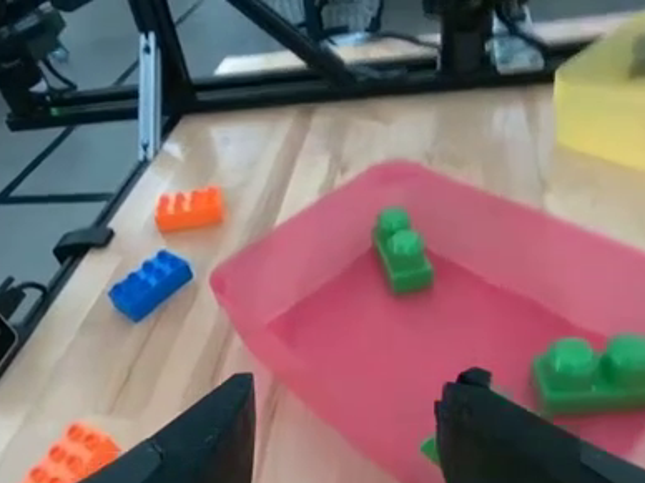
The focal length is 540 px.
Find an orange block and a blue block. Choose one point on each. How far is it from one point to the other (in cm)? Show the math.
Orange block: pixel (193, 209), depth ≈ 51.9 cm
Blue block: pixel (157, 281), depth ≈ 44.6 cm
Difference in the image plane ≈ 7.4 cm
Depth difference = 51.9 − 44.6 = 7.3 cm
Total distance = √(difference in the image plane² + depth difference²) = √(7.4² + 7.3²) = 10.4 cm
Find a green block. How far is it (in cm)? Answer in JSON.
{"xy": [589, 382], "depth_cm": 29.3}
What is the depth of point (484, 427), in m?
0.081
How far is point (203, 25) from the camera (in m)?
2.995
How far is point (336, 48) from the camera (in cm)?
75.4
